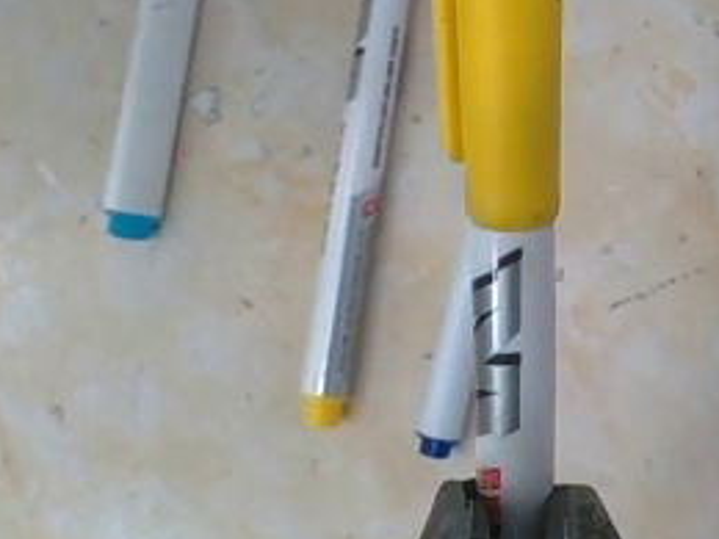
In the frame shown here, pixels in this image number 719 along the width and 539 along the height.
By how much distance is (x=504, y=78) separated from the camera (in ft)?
0.381

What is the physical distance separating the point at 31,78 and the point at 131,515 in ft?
0.372

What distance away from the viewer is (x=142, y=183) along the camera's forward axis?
272 mm

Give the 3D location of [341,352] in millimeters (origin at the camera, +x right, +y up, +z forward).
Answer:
(-3, -19, 249)

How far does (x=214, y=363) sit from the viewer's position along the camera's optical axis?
274mm

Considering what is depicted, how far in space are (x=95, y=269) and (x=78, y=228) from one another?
1.1 cm

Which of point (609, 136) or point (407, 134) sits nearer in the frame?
point (609, 136)

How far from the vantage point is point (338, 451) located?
25.8cm

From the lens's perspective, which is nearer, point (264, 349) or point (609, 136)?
point (609, 136)

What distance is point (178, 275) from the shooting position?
278 millimetres

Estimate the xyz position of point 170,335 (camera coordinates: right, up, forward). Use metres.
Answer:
(-0.045, -0.017, 0.280)

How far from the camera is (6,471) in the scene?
30.5cm

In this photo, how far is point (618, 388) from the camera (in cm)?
22.6

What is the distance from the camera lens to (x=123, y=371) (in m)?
0.286

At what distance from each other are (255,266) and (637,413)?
0.322ft

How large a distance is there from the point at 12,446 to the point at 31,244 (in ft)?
0.176

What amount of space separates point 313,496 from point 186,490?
36 mm

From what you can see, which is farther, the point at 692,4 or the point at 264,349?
the point at 264,349

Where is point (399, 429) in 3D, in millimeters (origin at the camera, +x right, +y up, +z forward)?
(10, -37, 251)

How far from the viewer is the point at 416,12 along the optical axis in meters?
0.247

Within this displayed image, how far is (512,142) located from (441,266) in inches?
5.01
